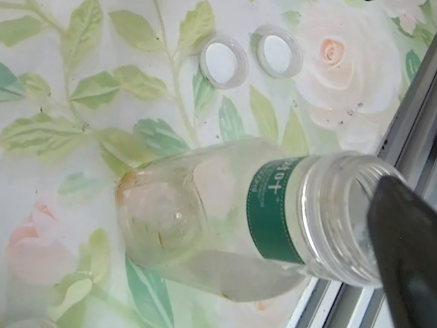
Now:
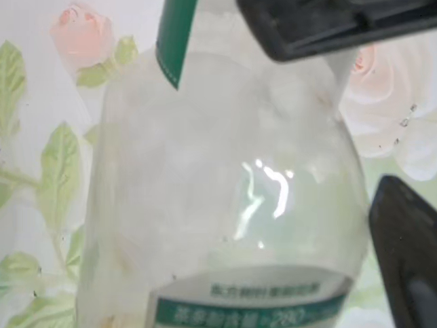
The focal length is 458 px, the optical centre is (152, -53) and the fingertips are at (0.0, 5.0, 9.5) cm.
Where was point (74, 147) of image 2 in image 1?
[99, 18]
